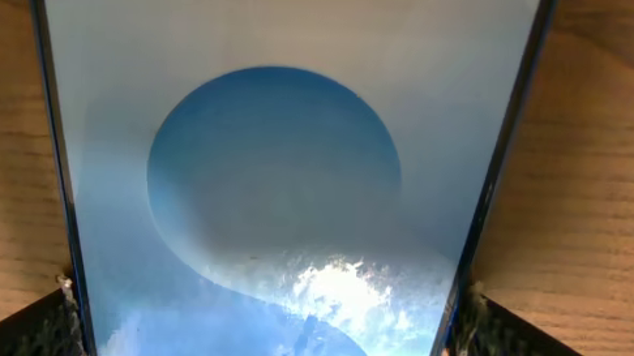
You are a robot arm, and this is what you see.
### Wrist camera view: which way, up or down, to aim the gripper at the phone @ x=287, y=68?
up

